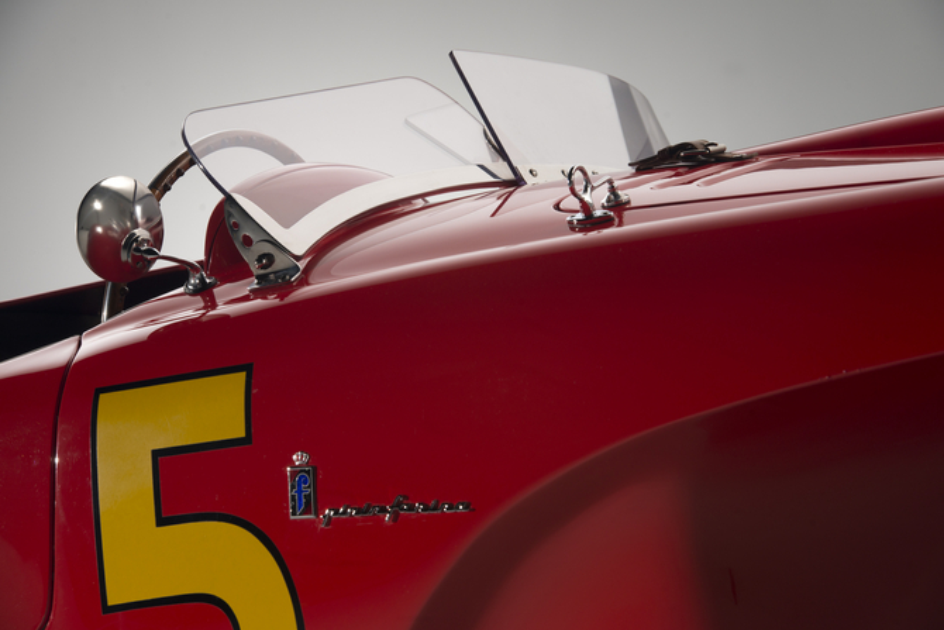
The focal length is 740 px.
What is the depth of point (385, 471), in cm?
57.8
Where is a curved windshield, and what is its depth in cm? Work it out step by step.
Position in the image: (412, 141)
Opposite edges: (200, 167), (648, 107)
Size in the image = sqrt((648 - 200)^2 + (167 - 107)^2) = 452 px
Real size: about 64.5 cm
Depth = focal length * real size / size in the image = 740 * 64.5 / 452 = 105.6 cm
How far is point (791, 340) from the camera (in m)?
0.499
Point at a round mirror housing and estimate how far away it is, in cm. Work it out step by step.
Position in the image: (119, 229)
Opposite edges: (114, 281), (123, 176)
Size in the image = sqrt((123 - 114)^2 + (281 - 176)^2) = 105 px
Real size: about 11.3 cm
Depth = focal length * real size / size in the image = 740 * 11.3 / 105 = 79.6 cm
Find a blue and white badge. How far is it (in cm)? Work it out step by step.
Position in the image: (302, 488)
Opposite edges: (300, 451), (305, 517)
Size in the image = sqrt((305 - 300)^2 + (517 - 451)^2) = 66 px
Real size: about 5.3 cm
Depth = focal length * real size / size in the image = 740 * 5.3 / 66 = 59.4 cm
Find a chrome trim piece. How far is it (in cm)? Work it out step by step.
Position in the image: (258, 245)
Opposite edges: (226, 198), (283, 282)
Size in the image = sqrt((283 - 226)^2 + (282 - 198)^2) = 102 px
Real size: about 10.7 cm
Depth = focal length * real size / size in the image = 740 * 10.7 / 102 = 77.6 cm
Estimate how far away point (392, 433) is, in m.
0.577
